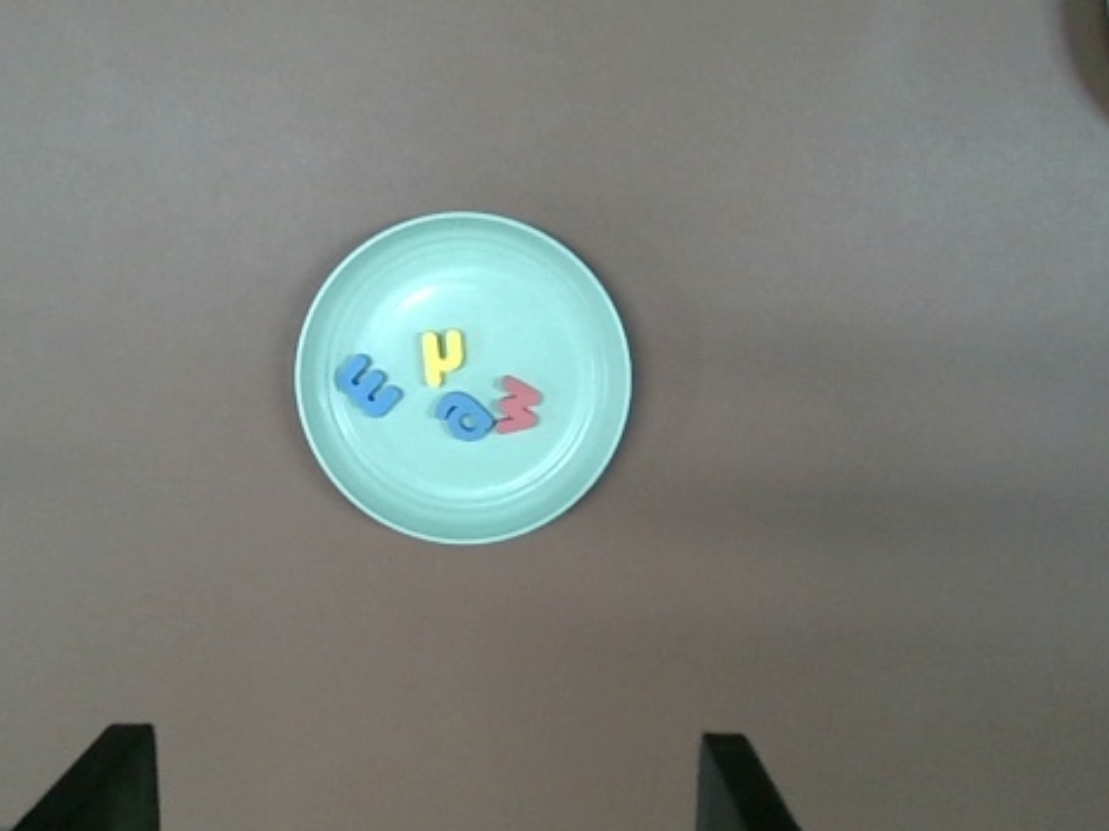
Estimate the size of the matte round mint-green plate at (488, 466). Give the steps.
Actual size ≈ 20.1 cm
Edge pixels: (295, 378), (630, 378)
Apparent size = 630 - 295 = 335 px
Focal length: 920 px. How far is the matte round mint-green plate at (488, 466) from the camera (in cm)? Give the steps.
Depth = focal length · actual size / apparent size = 920 · 20.1 / 335 = 55.2 cm
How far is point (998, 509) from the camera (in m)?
0.587
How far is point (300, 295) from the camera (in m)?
0.568
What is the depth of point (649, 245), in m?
0.558
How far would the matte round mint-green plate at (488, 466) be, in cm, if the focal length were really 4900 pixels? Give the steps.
Depth = focal length · actual size / apparent size = 4900 · 20.1 / 335 = 294.0 cm
